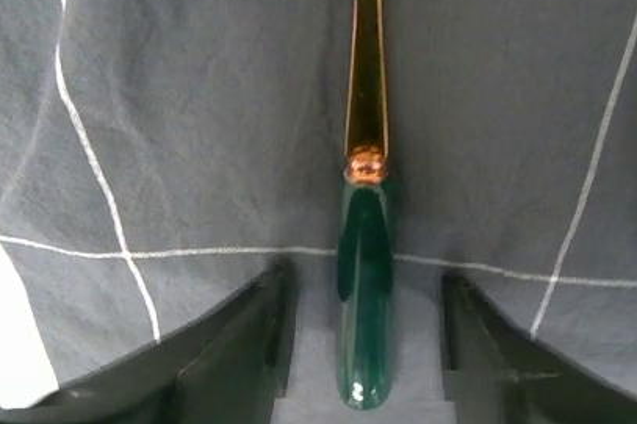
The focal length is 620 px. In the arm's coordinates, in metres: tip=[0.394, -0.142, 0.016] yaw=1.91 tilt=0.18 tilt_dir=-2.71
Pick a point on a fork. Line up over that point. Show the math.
Fork: at (365, 121)
Spot straight below the gripper: (363, 288)
Offset right in the image ≈ 0.002 m
Offset up in the image ≈ 0.050 m
Image right, in the arm's axes = (cos(yaw), sin(yaw)) = (cos(1.91), sin(1.91)) = (-0.333, 0.943)
Image up, in the arm's axes = (-sin(yaw), cos(yaw)) = (-0.943, -0.333)
Move = offset right · image right + offset up · image up = 0.002 · (-0.333, 0.943) + 0.050 · (-0.943, -0.333) = (-0.048, -0.015) m
Goal = tip + move = (0.394, -0.142) + (-0.048, -0.015) = (0.346, -0.157) m
Length of the move = √((-0.048)² + (-0.015)²) = 0.050 m
Lined up before the move (within 0.02 m)? 0.050 ≥ 0.02, so no
